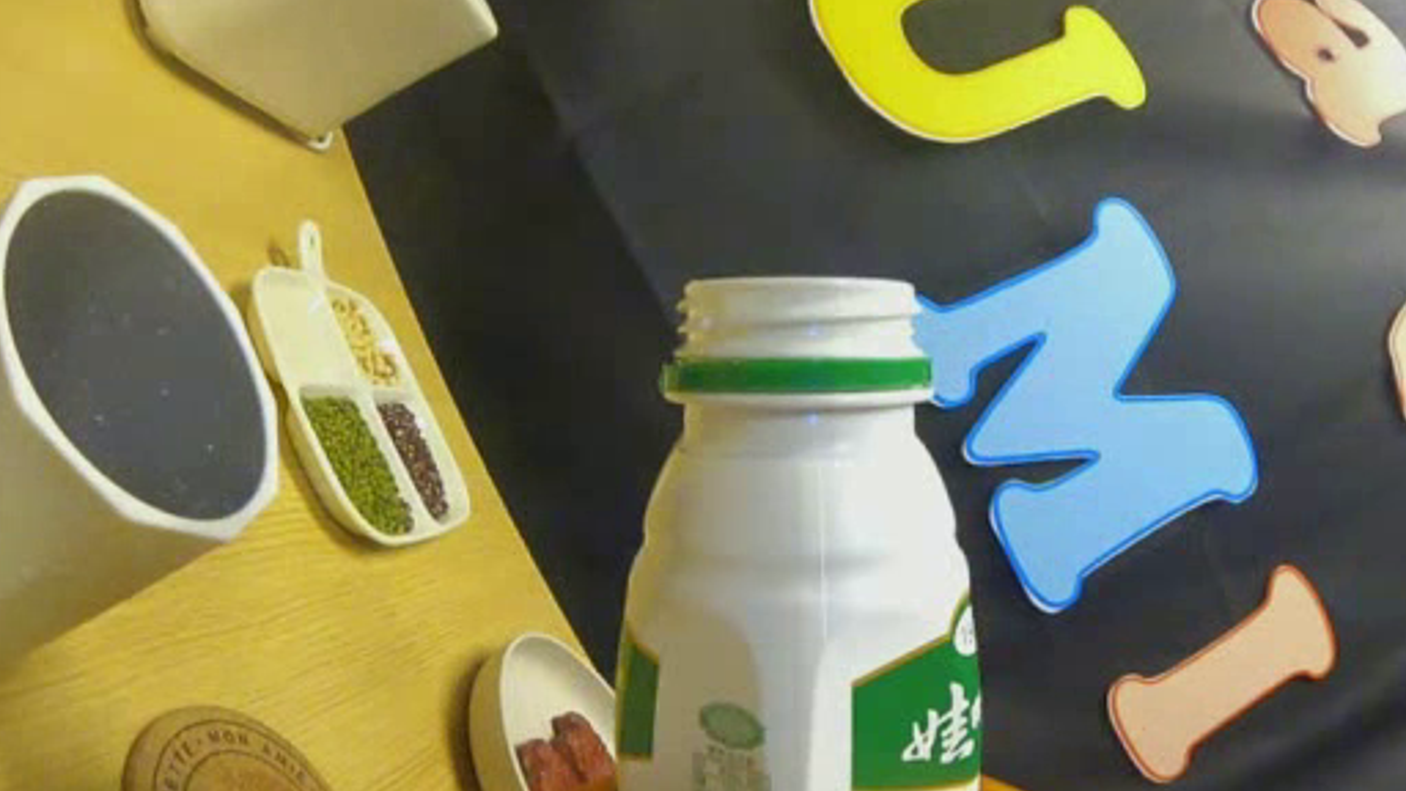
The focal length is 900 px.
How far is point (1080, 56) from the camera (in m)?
0.687
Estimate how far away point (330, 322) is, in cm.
40.3
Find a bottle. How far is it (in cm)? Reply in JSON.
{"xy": [797, 616], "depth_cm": 10.3}
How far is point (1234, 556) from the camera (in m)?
0.722
